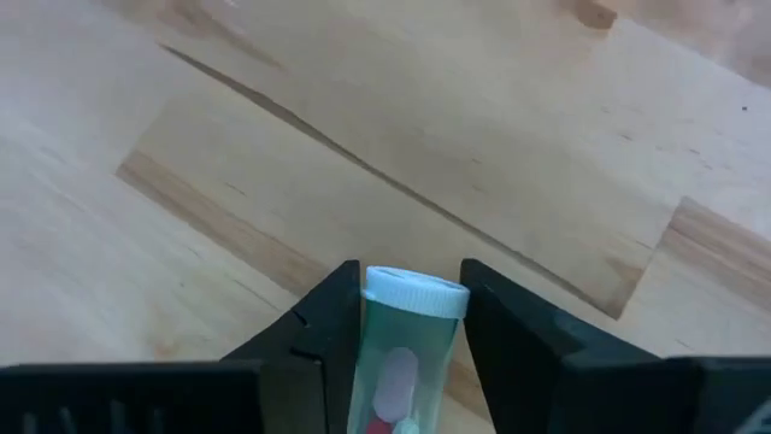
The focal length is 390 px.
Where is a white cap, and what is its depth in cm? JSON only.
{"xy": [416, 293], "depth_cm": 9.0}
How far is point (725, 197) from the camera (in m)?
0.119
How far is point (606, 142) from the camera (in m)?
0.124
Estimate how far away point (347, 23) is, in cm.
13.8
